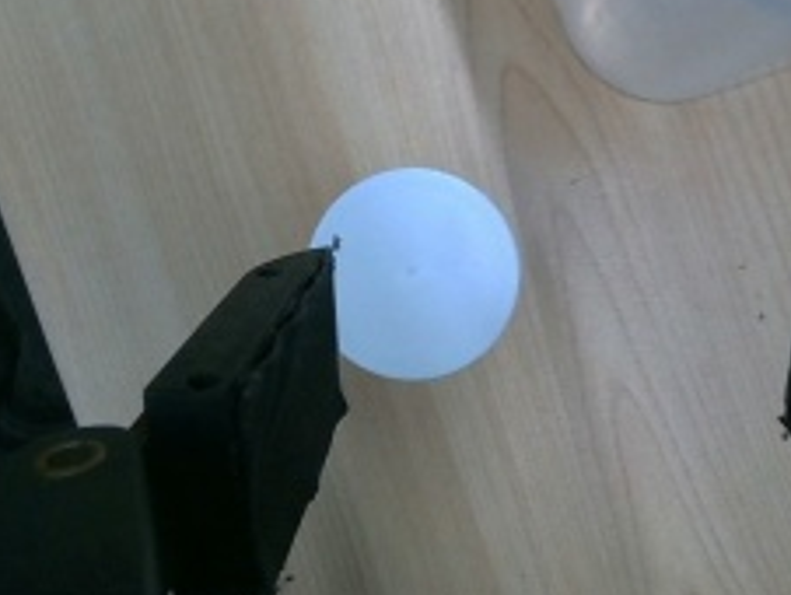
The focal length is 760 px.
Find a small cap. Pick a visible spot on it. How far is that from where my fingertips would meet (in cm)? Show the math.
Where the fingertips would meet: at (559, 295), depth: about 11.2 cm
Small cap: at (428, 267), depth: about 14.1 cm
Ahead = object depth - fingertip depth = 14.1 - 11.2 = 2.9 cm
Right of the fingertips: about -2.2 cm
Down from the fingertips: about -0.3 cm
Distance = sqrt(ahead^2 + right^2 + down^2) = sqrt(2.9^2 + (-2.2)^2 + (-0.3)^2) = 3.7 cm
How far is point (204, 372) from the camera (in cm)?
7.1
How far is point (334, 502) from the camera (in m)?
0.20
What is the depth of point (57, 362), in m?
0.19
